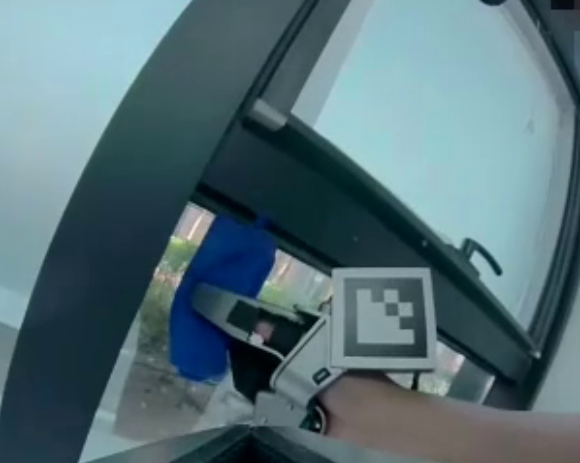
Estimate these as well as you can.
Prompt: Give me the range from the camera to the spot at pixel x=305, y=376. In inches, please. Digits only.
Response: 6.9

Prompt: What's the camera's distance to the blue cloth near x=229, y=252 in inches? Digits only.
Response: 9.9

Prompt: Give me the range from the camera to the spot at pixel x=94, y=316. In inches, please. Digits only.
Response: 7.1

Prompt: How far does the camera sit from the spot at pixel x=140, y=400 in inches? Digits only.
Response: 13.0

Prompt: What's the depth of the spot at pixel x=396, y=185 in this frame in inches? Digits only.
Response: 17.5

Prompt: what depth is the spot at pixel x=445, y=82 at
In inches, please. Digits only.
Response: 19.5

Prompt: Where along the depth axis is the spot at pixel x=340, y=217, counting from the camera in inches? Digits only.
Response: 13.5

